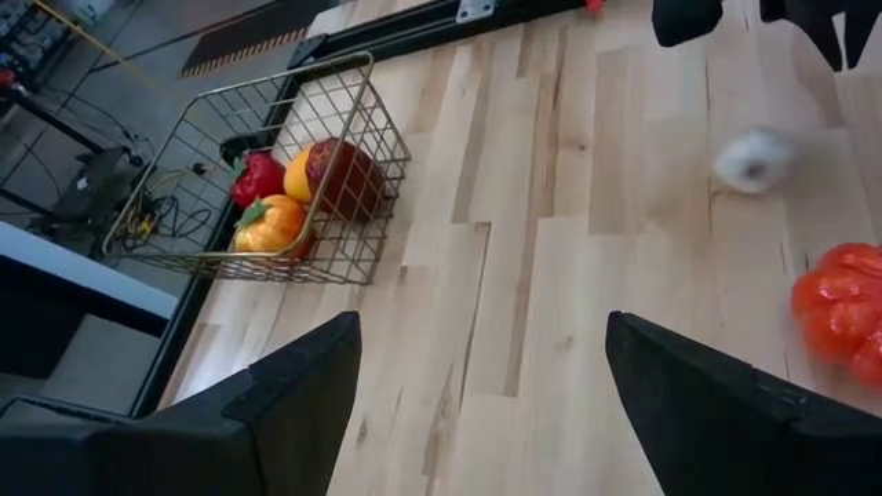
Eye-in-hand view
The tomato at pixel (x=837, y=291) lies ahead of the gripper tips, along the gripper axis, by twelve centimetres.
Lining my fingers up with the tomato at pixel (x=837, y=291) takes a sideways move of twenty centimetres to the right.
